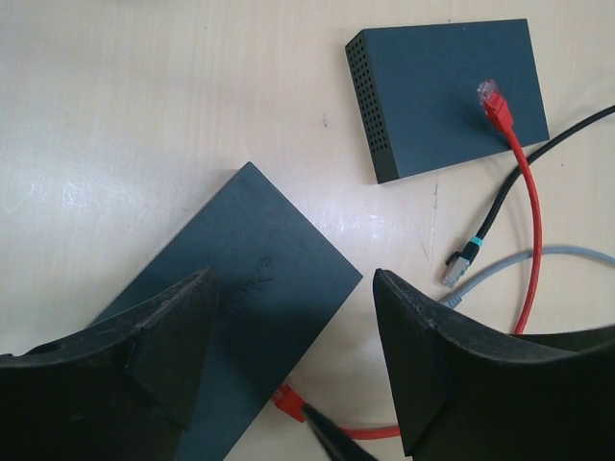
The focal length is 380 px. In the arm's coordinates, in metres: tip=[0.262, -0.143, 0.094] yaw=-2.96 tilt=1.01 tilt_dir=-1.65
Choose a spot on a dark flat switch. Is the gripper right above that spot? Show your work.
Dark flat switch: pixel (246, 293)
Where the gripper would land: (256, 272)
Gap right in the image ≈ -0.005 m
Gap up in the image ≈ -0.011 m
Image right, in the arm's axes = (cos(yaw), sin(yaw)) = (cos(-2.96), sin(-2.96)) = (-0.984, -0.181)
Image up, in the arm's axes = (-sin(yaw), cos(yaw)) = (0.181, -0.984)
Move = gap right × image right + gap up × image up = -0.005 × (-0.984, -0.181) + (-0.011) × (0.181, -0.984) = (0.003, 0.012) m
New position = tip + move = (0.262, -0.143) + (0.003, 0.012) = (0.265, -0.131) m
Length of the move = √(0.003² + 0.012²) = 0.012 m
Lined up (within 0.02 m)? 0.012 < 0.02, so yes
